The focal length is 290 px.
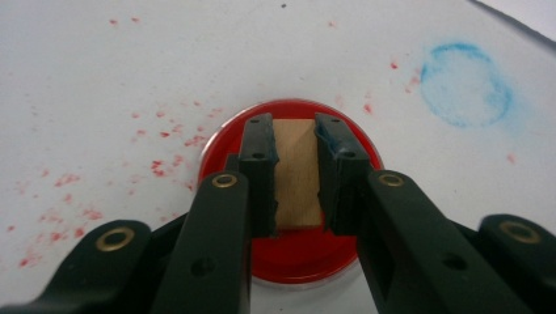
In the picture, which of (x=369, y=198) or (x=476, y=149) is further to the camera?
(x=476, y=149)

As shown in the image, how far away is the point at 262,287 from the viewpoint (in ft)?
0.386

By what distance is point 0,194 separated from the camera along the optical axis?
5.08 inches

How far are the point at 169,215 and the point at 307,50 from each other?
0.353 feet

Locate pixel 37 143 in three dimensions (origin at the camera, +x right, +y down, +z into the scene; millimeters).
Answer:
(-116, -7, 136)

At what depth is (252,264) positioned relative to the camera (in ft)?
0.349

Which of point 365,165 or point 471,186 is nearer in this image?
point 365,165

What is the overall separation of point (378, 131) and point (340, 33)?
59mm

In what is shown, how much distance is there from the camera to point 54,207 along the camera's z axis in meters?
0.127

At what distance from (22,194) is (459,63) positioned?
8.80 inches

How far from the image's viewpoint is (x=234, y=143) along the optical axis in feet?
0.401

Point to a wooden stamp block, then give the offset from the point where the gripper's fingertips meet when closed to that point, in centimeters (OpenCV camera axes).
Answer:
[297, 174], offset (0.2, 1.1, -0.4)

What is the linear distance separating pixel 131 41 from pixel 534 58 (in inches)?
8.46

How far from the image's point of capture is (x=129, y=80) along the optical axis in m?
0.146

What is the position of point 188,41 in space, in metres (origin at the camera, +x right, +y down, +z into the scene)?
(-0.049, -0.063, 0.153)

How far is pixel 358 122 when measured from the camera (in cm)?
14.0

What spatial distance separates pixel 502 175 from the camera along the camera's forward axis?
132mm

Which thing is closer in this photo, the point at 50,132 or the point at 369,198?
the point at 369,198
